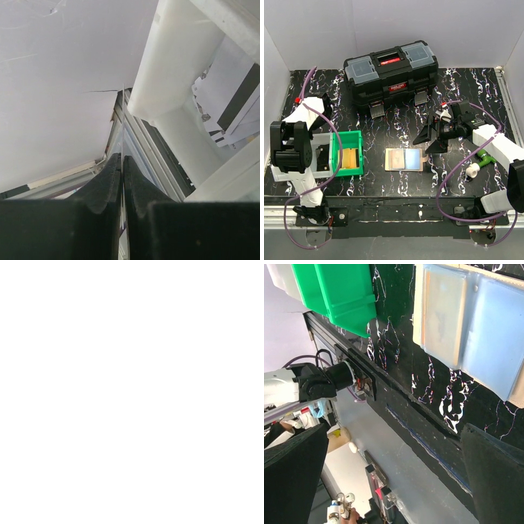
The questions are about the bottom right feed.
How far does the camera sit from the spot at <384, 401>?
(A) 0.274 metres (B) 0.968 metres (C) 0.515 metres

(C) 0.515 metres

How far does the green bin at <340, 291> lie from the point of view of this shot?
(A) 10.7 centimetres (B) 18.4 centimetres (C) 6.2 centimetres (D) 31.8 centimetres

(D) 31.8 centimetres

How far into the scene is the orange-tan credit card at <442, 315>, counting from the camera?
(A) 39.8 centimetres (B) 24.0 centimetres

(B) 24.0 centimetres

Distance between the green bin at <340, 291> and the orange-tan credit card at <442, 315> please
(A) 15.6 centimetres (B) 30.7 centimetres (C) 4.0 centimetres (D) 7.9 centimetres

(A) 15.6 centimetres

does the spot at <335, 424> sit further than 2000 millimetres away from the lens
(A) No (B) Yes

(A) No

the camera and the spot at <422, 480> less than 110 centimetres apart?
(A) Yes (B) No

(A) Yes

